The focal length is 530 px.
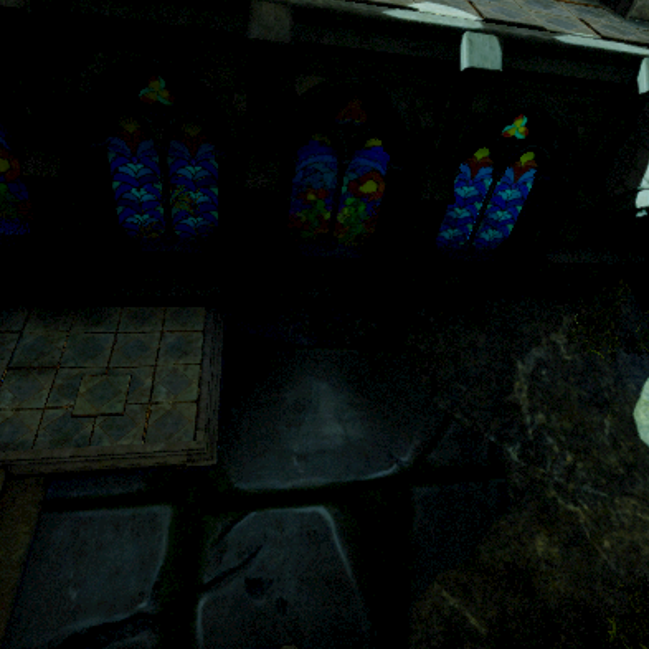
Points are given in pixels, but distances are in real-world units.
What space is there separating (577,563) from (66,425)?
8.60 metres

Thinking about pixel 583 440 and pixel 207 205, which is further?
pixel 207 205

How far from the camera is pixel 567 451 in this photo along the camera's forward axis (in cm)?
1012

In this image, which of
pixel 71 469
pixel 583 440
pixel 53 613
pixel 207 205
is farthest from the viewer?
pixel 207 205

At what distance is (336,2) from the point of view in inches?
276

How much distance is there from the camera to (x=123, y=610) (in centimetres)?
809

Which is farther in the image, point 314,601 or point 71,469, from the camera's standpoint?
point 71,469

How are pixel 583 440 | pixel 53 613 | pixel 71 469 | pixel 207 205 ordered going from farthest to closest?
1. pixel 207 205
2. pixel 583 440
3. pixel 71 469
4. pixel 53 613

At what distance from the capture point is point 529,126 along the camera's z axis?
30.5 ft

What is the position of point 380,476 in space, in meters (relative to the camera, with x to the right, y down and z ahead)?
(1.05, 2.59, 9.66)

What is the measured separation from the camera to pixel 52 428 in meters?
9.31

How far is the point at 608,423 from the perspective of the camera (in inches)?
415

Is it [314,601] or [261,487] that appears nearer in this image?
[314,601]

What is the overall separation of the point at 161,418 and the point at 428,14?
7.88 metres

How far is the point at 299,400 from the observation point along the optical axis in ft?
34.3

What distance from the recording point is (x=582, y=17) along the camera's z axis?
8.51 metres

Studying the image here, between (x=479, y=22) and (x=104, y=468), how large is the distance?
9125 mm

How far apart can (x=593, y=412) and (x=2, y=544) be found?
10.3 meters

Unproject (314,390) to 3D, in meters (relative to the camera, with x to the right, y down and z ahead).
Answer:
(-0.13, 1.21, 10.64)

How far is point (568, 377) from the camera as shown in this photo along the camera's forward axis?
428 inches

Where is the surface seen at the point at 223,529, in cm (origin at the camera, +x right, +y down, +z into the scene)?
(-148, 307, 886)

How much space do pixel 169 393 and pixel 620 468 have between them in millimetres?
8502

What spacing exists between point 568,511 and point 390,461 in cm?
325
